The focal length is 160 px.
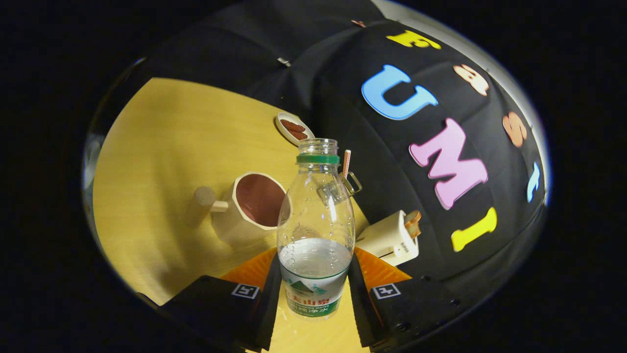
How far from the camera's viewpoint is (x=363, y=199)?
0.70 metres

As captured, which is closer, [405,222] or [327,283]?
[327,283]

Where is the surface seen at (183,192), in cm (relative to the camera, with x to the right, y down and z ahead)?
(-20.4, 1.7, 18.2)

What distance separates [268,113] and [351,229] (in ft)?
2.21

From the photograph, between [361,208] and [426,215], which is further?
[361,208]

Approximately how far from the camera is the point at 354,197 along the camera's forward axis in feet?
2.35

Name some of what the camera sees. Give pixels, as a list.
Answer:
- clear plastic bottle (316, 215)
- round knob (203, 196)
- wooden table (171, 147)
- small white dish (292, 129)
- small glass mug (342, 186)
- cream cup (254, 205)

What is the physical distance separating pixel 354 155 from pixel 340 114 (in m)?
0.24

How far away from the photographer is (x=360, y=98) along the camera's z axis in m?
0.64

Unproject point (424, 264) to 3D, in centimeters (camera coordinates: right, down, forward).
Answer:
(52.3, 45.4, 55.6)

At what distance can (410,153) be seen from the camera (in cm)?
57.2

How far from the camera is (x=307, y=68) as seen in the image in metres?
0.72

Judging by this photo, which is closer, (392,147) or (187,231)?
(187,231)

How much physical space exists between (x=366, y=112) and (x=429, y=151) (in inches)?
13.53

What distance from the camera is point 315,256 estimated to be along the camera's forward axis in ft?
0.32

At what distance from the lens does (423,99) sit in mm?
496

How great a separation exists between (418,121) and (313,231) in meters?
0.69

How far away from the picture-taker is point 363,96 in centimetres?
63.3
